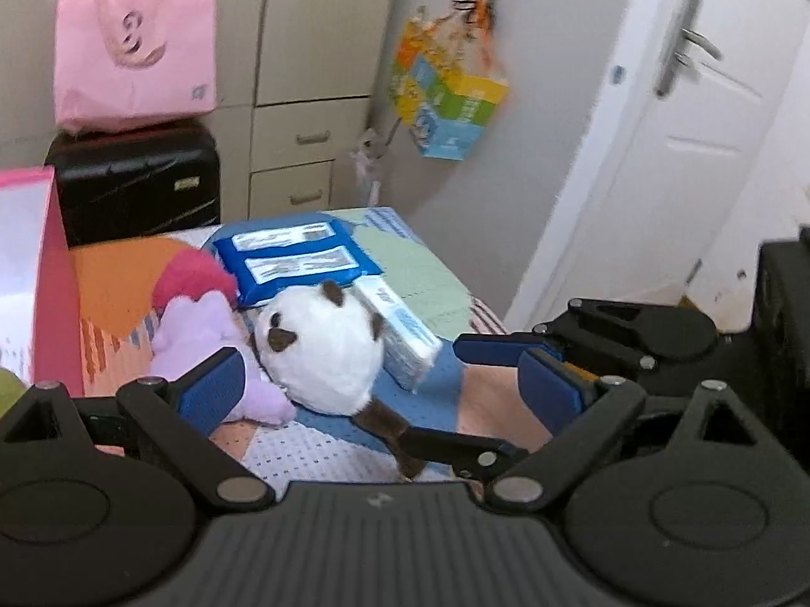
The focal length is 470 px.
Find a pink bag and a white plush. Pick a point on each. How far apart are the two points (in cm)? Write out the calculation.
Pink bag: pixel (135, 52), depth ~ 73.3 cm
White plush: pixel (327, 371), depth ~ 26.5 cm
Offset in the image plane ~ 59.3 cm
Depth offset = 73.3 - 26.5 = 46.8 cm
Distance = sqrt(offset in the image plane**2 + depth offset**2) = sqrt(59.3**2 + 46.8**2) = 75.5 cm
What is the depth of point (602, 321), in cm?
21.9
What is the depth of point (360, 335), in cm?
27.8
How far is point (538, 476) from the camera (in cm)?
6.4
